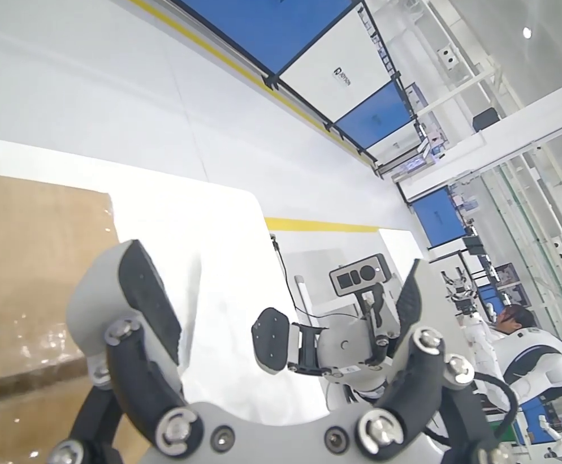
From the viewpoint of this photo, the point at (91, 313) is eight centimetres away.
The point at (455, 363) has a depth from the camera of eight centimetres.
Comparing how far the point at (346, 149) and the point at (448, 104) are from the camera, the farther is the point at (448, 104).
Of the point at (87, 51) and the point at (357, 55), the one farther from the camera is the point at (357, 55).
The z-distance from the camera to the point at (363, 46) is two hundred seventy-five centimetres.
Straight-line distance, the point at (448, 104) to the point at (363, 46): three hundred forty-three centimetres.
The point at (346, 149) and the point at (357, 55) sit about one hundred forty-two centimetres from each other.
